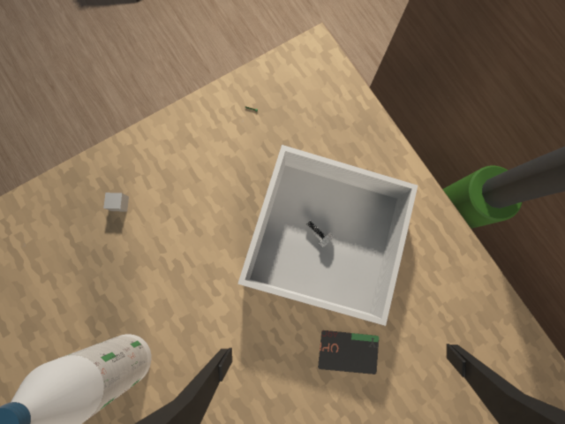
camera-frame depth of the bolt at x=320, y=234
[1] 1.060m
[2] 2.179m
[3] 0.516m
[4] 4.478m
3
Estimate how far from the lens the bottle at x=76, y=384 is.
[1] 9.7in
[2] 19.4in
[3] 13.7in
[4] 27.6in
3
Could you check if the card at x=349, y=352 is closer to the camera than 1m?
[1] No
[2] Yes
2
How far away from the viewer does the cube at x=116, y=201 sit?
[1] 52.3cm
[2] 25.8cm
1
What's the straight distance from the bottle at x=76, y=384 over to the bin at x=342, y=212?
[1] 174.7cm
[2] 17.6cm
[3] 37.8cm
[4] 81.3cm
3
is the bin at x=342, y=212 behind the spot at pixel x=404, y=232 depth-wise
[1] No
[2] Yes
2
